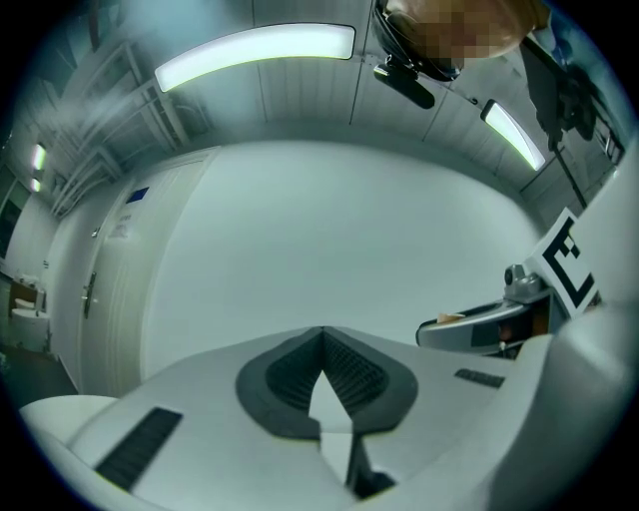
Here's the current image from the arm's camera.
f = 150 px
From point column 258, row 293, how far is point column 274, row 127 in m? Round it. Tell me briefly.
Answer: The distance is about 0.89 m.
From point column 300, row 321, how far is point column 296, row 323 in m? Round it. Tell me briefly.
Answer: The distance is about 0.01 m.
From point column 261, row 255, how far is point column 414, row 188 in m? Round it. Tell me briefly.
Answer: The distance is about 0.68 m.
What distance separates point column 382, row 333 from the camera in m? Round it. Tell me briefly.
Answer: Roughly 0.37 m.
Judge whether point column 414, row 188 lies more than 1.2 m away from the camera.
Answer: Nope
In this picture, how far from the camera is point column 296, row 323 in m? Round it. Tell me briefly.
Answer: I'd estimate 0.37 m.
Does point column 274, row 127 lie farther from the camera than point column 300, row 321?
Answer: Yep
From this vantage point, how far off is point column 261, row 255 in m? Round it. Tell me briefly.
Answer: Estimated at 0.43 m.
